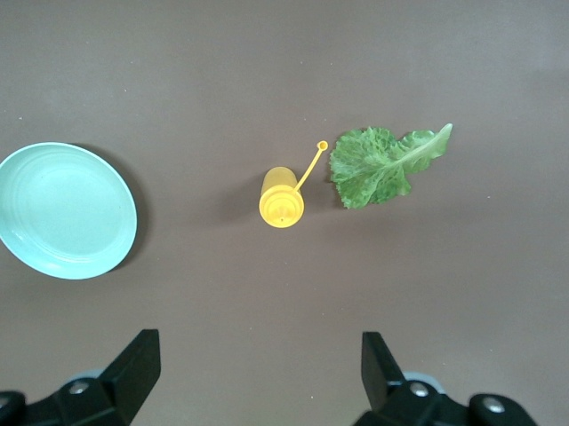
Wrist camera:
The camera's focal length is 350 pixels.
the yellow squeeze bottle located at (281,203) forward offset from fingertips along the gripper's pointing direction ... 7.8 inches
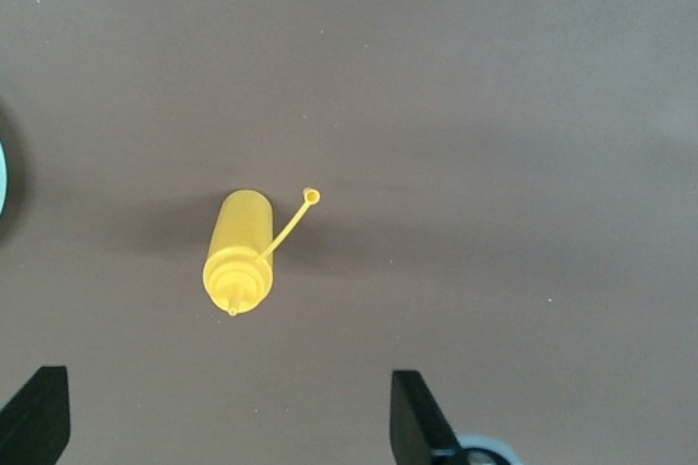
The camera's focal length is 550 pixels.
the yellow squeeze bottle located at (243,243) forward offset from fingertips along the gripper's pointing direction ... 8.4 inches
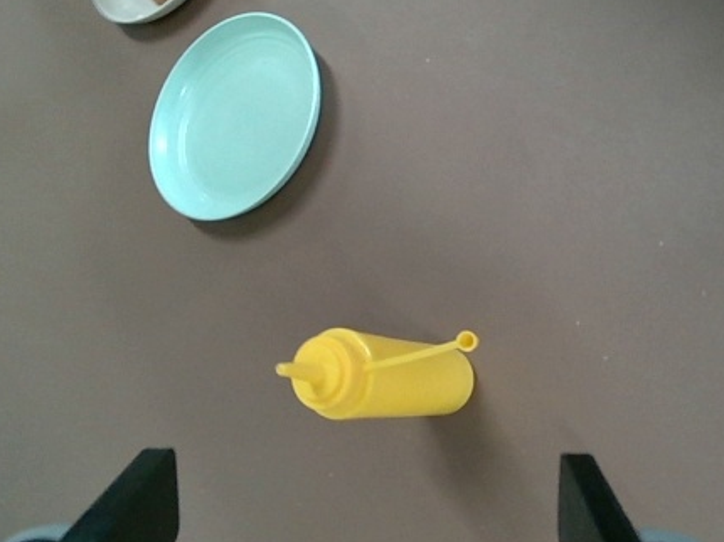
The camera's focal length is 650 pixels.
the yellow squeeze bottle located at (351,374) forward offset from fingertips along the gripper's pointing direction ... 6.4 inches
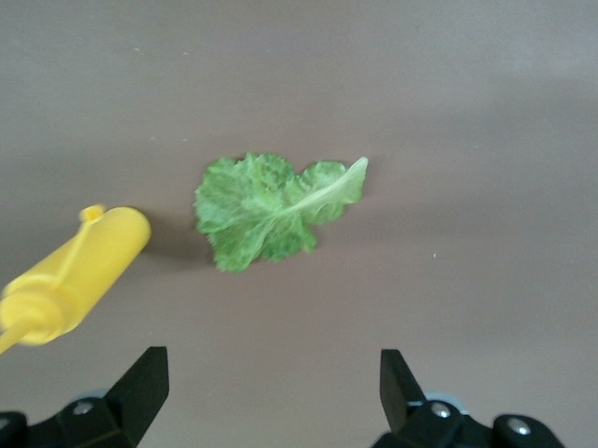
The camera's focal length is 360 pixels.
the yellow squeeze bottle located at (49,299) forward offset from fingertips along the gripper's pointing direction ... 2.3 inches
